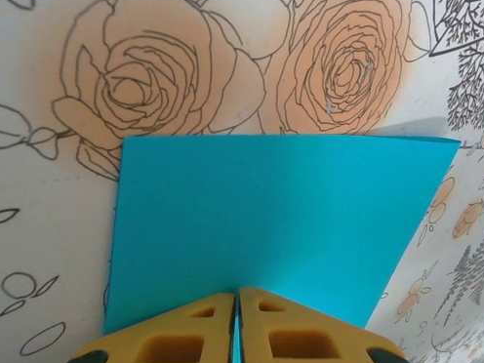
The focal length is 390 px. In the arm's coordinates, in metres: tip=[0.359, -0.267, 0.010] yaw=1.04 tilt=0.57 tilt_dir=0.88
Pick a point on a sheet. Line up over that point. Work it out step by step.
Sheet: at (281, 219)
Going straight down, the gripper lands at: (232, 304)
Error right in the picture ≈ 0.011 m
Error up in the picture ≈ 0.024 m
Picture right, in the arm's axes = (cos(yaw), sin(yaw)) = (cos(1.04), sin(1.04)) = (0.506, 0.862)
Picture up, in the arm's axes = (-sin(yaw), cos(yaw)) = (-0.862, 0.506)
Move = error right × picture right + error up × picture up = 0.011 × (0.506, 0.862) + 0.024 × (-0.862, 0.506) = (-0.015, 0.022) m
New position = tip + move = (0.359, -0.267) + (-0.015, 0.022) = (0.344, -0.245) m
Distance to move = √((-0.015)² + 0.022²) = 0.027 m
Lined up already (within 0.02 m)? 0.027 ≥ 0.02, so no
